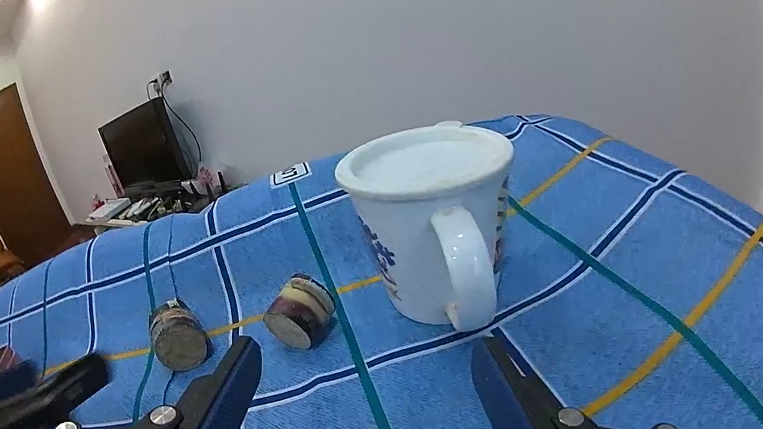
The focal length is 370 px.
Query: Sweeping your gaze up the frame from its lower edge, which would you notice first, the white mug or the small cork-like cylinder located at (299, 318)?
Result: the small cork-like cylinder
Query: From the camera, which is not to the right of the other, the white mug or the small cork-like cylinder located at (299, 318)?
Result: the small cork-like cylinder
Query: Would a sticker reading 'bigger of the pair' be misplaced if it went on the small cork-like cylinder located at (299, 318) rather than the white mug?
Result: yes
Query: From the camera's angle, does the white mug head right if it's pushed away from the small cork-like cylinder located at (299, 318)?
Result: yes
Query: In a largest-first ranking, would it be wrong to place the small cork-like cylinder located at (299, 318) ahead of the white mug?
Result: yes
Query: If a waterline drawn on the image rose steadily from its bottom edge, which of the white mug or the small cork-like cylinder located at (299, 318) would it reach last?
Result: the white mug
